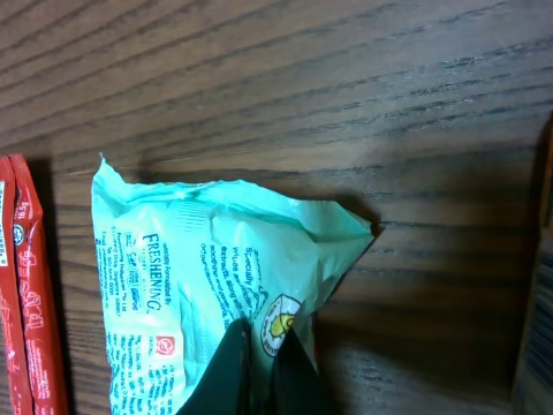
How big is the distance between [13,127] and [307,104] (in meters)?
0.121

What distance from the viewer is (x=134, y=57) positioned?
4.75 inches

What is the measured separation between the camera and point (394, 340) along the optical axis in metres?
0.099

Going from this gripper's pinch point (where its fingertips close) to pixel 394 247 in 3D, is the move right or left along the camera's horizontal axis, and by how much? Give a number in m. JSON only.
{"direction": "right", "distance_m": 0.033}

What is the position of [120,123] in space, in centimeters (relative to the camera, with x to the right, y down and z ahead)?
(-5.3, -2.8, 12.5)

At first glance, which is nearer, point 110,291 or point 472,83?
point 472,83

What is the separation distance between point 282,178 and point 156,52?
0.058m

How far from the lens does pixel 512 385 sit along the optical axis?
0.297 feet

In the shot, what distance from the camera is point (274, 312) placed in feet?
0.283

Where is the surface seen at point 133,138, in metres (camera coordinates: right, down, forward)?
(-0.048, -0.023, 0.124)

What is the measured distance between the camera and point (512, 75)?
0.084 metres

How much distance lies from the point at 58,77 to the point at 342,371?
13.9cm

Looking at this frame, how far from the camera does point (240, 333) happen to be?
0.084 m

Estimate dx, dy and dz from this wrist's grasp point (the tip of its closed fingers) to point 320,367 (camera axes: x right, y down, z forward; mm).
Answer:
(15, 11, 13)

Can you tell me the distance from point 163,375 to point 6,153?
4.38 inches

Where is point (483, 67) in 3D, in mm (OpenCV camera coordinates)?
(48, -32, 86)

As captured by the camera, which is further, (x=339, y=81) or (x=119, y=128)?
(x=119, y=128)

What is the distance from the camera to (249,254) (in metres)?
0.091

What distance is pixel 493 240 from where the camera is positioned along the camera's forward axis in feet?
0.292

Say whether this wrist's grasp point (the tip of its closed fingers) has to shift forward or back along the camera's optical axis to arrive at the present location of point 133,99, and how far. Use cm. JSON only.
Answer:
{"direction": "forward", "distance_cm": 2.7}

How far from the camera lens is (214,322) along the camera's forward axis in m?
0.098

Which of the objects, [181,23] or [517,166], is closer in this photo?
[517,166]

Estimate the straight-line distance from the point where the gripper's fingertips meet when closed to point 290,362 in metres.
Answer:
0.024

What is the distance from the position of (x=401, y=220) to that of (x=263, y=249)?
0.119ft

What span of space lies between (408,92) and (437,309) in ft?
0.179
